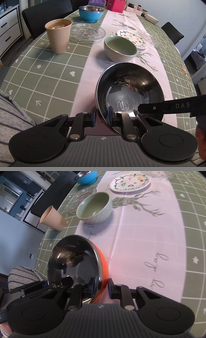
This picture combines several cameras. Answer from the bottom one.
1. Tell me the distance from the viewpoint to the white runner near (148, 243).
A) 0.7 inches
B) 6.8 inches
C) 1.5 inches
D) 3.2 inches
B) 6.8 inches
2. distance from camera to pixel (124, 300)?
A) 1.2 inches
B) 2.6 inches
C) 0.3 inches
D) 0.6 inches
B) 2.6 inches
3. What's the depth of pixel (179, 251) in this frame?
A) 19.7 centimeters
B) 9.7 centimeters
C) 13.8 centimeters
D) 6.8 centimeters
C) 13.8 centimeters
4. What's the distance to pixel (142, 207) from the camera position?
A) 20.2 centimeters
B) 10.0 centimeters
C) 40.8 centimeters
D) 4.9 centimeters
A) 20.2 centimeters
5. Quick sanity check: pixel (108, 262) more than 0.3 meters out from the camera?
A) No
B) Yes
A) No
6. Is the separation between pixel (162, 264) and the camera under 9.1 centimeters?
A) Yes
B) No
B) No
